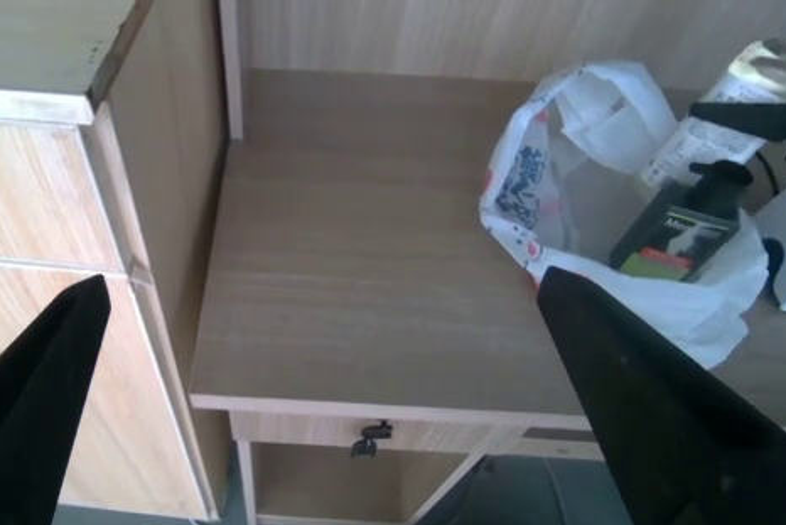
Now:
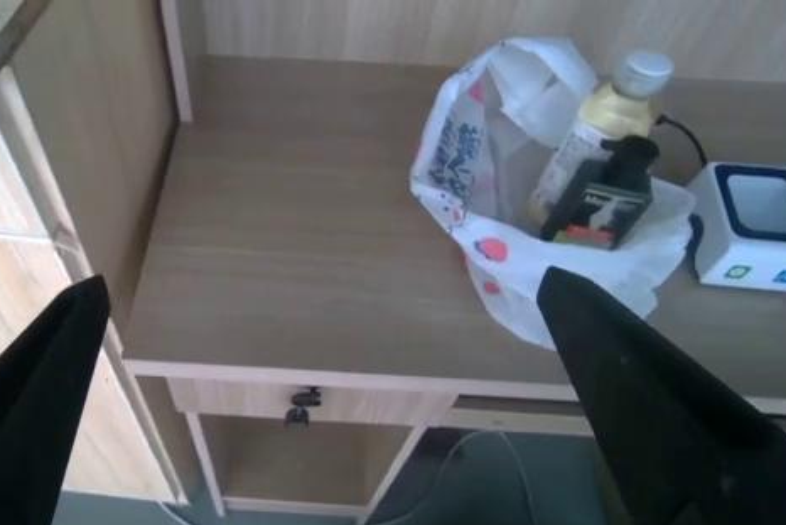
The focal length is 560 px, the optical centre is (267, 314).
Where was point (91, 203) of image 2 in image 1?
[161, 233]
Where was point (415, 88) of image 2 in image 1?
[465, 103]
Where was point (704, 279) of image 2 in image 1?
[785, 306]
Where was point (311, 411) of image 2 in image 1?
[379, 442]
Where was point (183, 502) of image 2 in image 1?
[214, 518]
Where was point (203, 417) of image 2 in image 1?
[255, 444]
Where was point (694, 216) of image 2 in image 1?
[770, 241]
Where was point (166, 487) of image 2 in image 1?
[201, 505]
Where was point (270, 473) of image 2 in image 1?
[304, 490]
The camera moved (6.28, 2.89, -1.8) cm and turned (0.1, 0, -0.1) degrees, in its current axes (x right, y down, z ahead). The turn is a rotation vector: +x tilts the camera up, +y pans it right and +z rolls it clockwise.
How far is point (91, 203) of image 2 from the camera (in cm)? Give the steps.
In image 1: (161, 233)
Lens distortion: small
With the camera's turn undone = (161, 233) rotated by (-0.1, 0, 0.1) degrees = (161, 234)
Shift in x = 161 - 91 = 70 px
Pixels from centre = 161 - 267 = -106 px
Depth = (focal length · move right - pixels from centre · move ahead) / shift = (560 · 6.28 - (-106) · (-1.8)) / 70 = (3516.8 - 190.8) / 70 = 3326 / 70 = 47.5 cm
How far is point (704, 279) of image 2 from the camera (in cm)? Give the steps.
In image 1: (785, 306)
Lens distortion: small
With the camera's turn undone = (785, 306) rotated by (-0.1, 0, 0.1) degrees = (785, 308)
Shift in x = 785 - 704 = 81 px
Pixels from centre = 785 - 267 = 518 px
Depth = (focal length · move right - pixels from centre · move ahead) / shift = (560 · 6.28 - 518 · (-1.8)) / 81 = (3516.8 - (-932.4)) / 81 = 4449.2 / 81 = 54.9 cm
